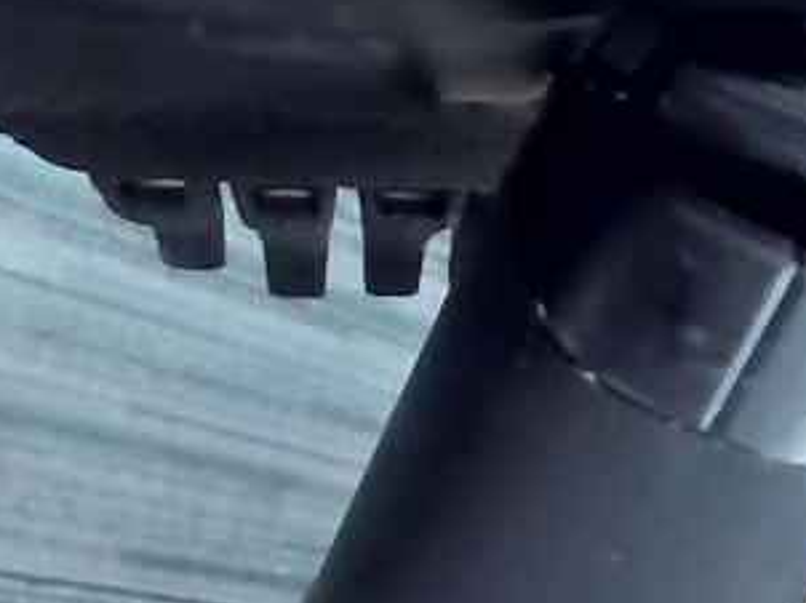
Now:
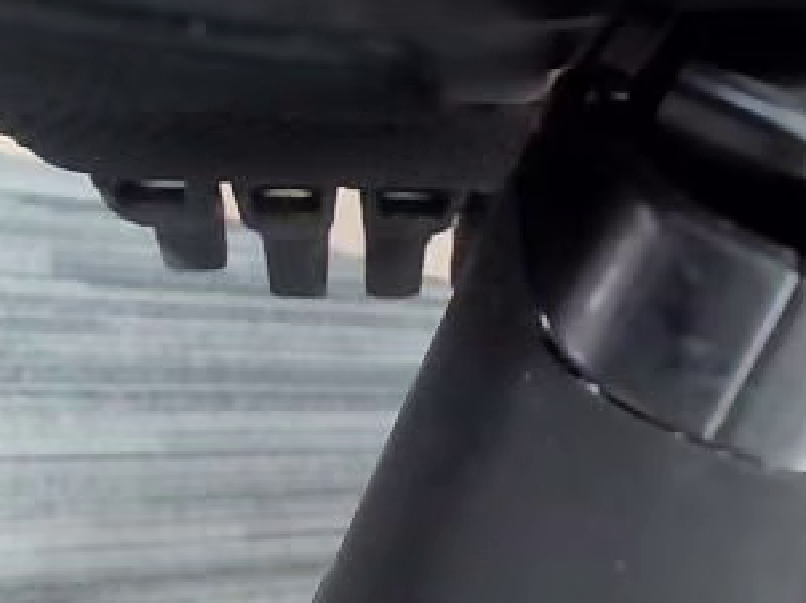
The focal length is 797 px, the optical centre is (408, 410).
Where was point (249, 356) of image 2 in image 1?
hidden
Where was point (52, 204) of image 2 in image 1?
out of view
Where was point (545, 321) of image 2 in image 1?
on the gripper
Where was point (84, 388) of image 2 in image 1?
out of view
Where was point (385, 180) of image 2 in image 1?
on the gripper
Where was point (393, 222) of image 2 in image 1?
on the gripper
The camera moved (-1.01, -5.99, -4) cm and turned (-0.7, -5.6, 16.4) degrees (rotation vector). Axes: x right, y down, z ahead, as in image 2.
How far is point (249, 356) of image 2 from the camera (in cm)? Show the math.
Same point in image 1: hidden, so can't triangulate
Depth by eye ≈ 64.2 cm
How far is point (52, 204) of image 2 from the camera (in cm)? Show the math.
Same point in image 1: out of view, so can't triangulate
Depth by eye ≈ 61.1 cm
